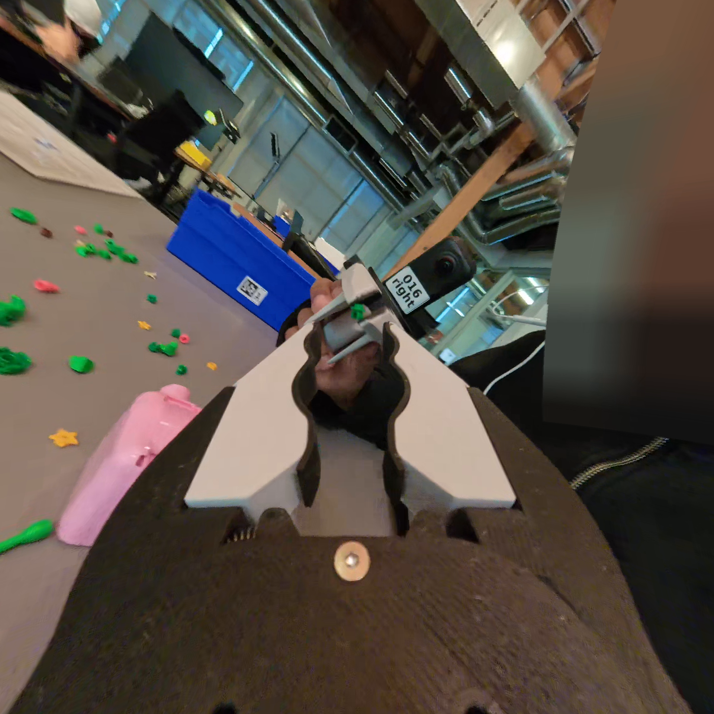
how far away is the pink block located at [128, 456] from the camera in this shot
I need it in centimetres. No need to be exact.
11 centimetres.

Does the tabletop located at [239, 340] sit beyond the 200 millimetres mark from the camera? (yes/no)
Yes.

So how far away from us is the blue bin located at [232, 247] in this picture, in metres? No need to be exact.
0.46 metres.

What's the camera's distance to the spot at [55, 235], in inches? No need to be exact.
11 inches.

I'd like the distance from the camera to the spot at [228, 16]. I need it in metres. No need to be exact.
4.64 metres.

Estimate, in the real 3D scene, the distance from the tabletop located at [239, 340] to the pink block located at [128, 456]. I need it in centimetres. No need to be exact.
29 centimetres.

